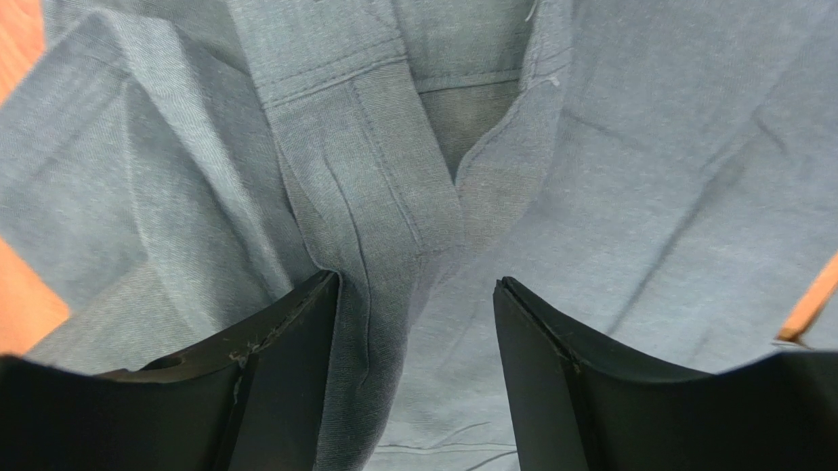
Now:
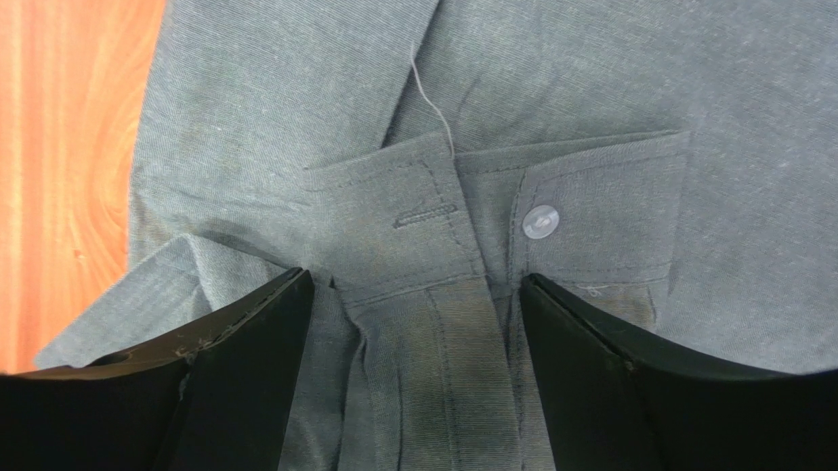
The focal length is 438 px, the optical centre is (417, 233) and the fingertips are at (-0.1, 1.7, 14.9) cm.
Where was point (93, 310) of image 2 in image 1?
[6, 110]
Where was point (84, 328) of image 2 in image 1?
out of view
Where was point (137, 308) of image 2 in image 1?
[58, 109]
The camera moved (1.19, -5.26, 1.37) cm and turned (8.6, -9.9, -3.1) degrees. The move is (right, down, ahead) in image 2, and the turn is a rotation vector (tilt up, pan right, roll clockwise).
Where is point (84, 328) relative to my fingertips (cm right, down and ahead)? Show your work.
Match in image 1: out of view, so can't triangulate
Estimated depth ≈ 15.5 cm
Right of the camera ≈ -12.0 cm
Down from the camera ≈ 3.4 cm
From the fingertips = (right, down, depth) − fingertips = (-12.0, 3.4, 15.5) − (-0.1, 1.7, 14.9) = (-11.9, 1.7, 0.6) cm
Between the fingers? no
